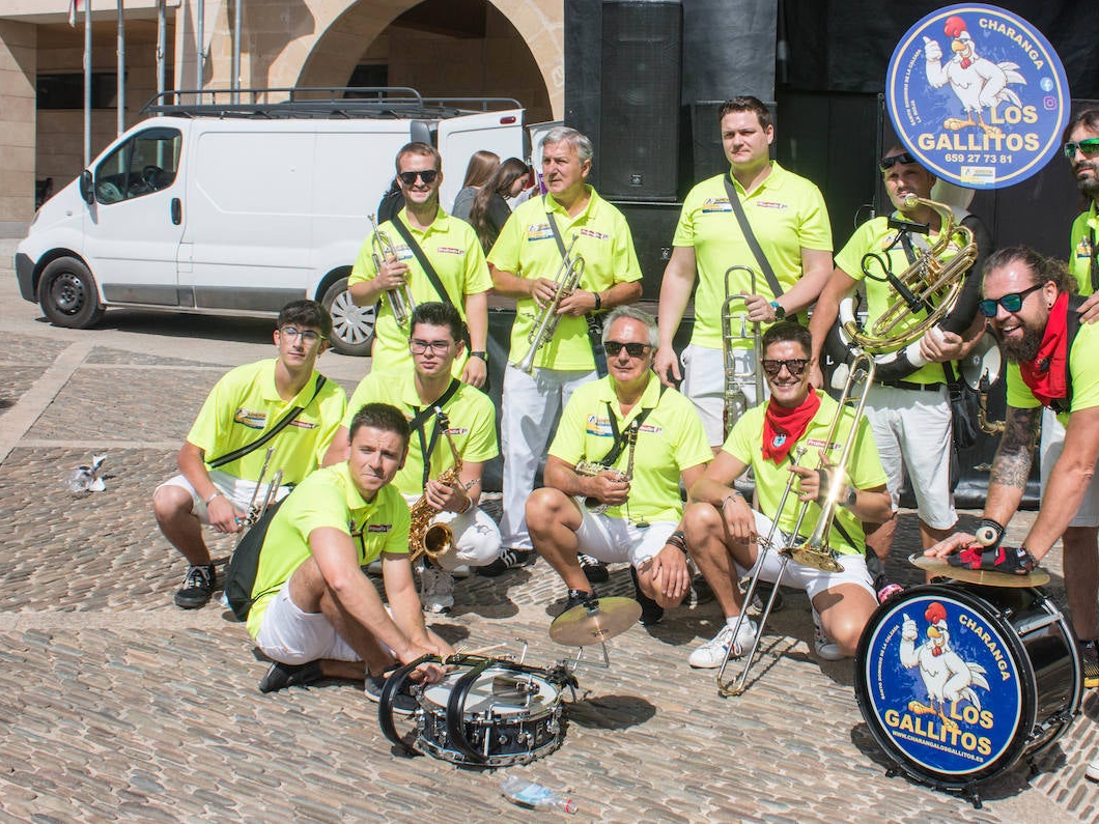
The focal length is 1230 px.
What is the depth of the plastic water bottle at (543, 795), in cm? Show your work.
Edge pixels: (500, 784), (576, 812)
Physical span ≈ 21.3 cm
Span in the image = √((576 − 500)² + (812 − 784)²) = 81 px
Depth = focal length × physical span ÷ span in the image = 1230 × 21.3 ÷ 81 = 323.4 cm
